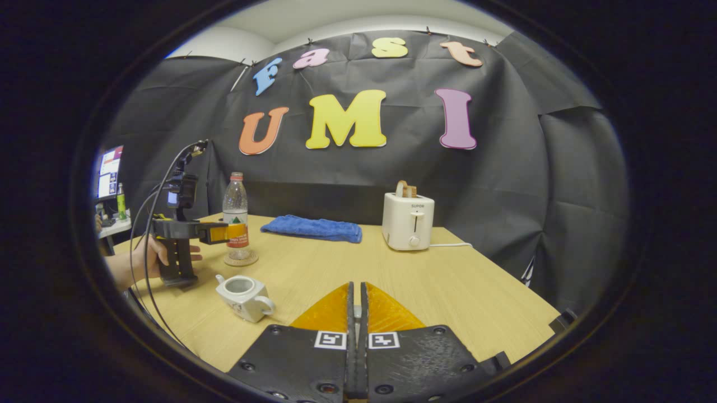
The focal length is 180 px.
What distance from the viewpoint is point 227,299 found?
13.9cm

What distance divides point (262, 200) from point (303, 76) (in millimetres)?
799

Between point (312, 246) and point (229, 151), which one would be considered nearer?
point (312, 246)

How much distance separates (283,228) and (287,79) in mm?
955

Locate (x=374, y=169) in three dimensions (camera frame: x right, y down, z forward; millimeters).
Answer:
(54, -159, 686)

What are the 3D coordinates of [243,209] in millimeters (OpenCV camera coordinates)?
(-273, 9, 353)

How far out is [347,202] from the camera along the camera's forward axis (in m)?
0.73

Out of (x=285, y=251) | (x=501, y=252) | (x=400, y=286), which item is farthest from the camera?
(x=501, y=252)

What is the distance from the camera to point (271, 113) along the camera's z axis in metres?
0.75

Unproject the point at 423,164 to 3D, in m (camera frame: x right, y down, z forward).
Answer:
(0.237, -0.179, 0.634)

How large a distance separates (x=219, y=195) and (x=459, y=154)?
1.26 metres

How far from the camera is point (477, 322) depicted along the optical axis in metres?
0.16

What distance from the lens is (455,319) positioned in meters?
0.18

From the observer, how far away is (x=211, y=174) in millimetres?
774

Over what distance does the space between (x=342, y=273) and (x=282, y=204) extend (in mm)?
560

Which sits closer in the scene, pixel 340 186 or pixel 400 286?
pixel 400 286

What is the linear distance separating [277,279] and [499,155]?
83.8cm

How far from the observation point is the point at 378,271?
0.37 metres

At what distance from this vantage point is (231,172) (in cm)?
79.0

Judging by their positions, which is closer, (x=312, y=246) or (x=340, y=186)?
(x=312, y=246)

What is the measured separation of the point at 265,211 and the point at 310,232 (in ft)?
1.26

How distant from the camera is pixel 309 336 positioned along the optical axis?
0.201 feet

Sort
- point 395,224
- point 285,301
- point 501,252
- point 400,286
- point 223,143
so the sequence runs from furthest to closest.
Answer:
point 223,143 > point 501,252 > point 395,224 > point 400,286 > point 285,301
